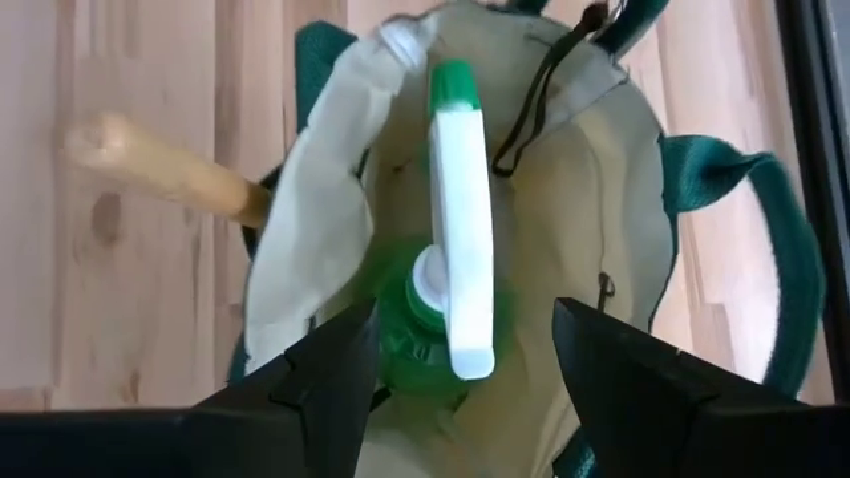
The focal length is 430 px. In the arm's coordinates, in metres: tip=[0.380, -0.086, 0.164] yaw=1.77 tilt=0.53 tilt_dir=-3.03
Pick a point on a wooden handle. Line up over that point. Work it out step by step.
Wooden handle: pixel (162, 167)
Where the gripper would land: (467, 312)
Offset right in the picture ≈ -0.085 m
Offset up in the picture ≈ 0.039 m
Picture right, in the arm's axes = (cos(yaw), sin(yaw)) = (cos(1.77), sin(1.77)) = (-0.198, 0.980)
Picture up, in the arm's axes = (-sin(yaw), cos(yaw)) = (-0.980, -0.198)
Move = offset right × picture right + offset up × picture up = -0.085 × (-0.198, 0.980) + 0.039 × (-0.980, -0.198) = (-0.021, -0.091) m
Target = tip + move = (0.380, -0.086) + (-0.021, -0.091) = (0.359, -0.177) m
Distance to move = √((-0.021)² + (-0.091)²) = 0.093 m
Lined up before the move (within 0.02 m)? 0.093 ≥ 0.02, so no
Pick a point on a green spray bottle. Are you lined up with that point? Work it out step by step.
Green spray bottle: pixel (449, 287)
Where the gripper would land: (467, 312)
Offset right in the picture ≈ -0.005 m
Offset up in the picture ≈ 0.007 m
Picture right, in the arm's axes = (cos(yaw), sin(yaw)) = (cos(1.77), sin(1.77)) = (-0.198, 0.980)
Picture up, in the arm's axes = (-sin(yaw), cos(yaw)) = (-0.980, -0.198)
Move = offset right × picture right + offset up × picture up = -0.005 × (-0.198, 0.980) + 0.007 × (-0.980, -0.198) = (-0.006, -0.006) m
Target = tip + move = (0.380, -0.086) + (-0.006, -0.006) = (0.374, -0.092) m
Distance to move = √((-0.006)² + (-0.006)²) = 0.008 m
Lined up (within 0.02 m)? 0.008 < 0.02, so yes
